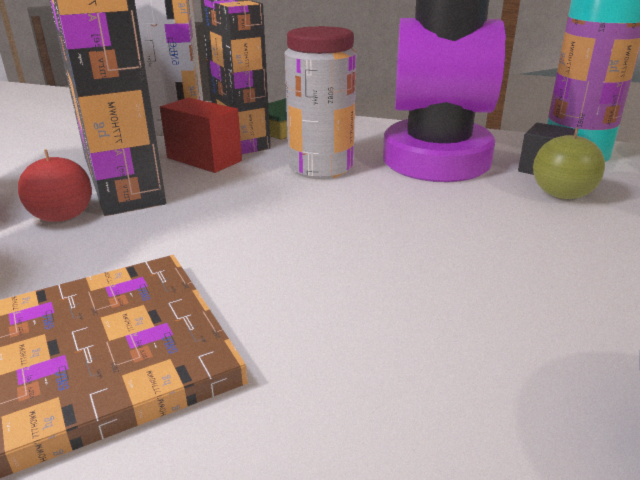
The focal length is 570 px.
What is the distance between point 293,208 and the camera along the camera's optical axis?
1.790 feet

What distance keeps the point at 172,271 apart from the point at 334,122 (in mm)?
241

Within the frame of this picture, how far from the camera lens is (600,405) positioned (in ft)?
1.063

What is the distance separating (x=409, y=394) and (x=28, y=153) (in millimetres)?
564

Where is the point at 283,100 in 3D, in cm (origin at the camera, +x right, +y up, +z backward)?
(-4.9, 18.7, -76.0)

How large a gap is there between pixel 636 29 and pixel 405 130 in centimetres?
24.8

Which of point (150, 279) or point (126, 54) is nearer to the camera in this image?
point (150, 279)

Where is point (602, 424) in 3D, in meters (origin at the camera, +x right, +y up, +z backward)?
(0.156, -0.102, -0.312)

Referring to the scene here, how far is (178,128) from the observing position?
62.6cm

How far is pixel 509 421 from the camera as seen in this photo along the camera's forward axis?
1.031 feet

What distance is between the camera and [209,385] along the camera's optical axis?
0.326m

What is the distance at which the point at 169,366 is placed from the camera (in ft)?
1.092

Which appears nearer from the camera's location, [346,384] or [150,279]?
[346,384]

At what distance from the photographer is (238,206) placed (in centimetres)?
55.0

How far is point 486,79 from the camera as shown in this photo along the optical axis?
0.551 m

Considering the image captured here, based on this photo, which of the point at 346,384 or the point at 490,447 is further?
the point at 346,384

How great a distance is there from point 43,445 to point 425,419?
7.93 inches

